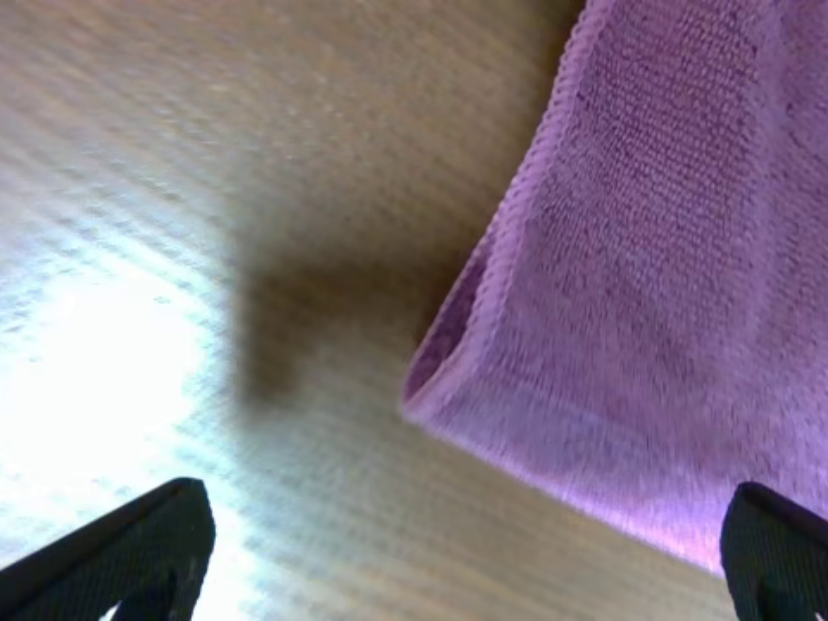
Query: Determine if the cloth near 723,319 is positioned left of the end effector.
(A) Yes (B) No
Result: B
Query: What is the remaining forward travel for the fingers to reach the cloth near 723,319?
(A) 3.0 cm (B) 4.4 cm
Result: B
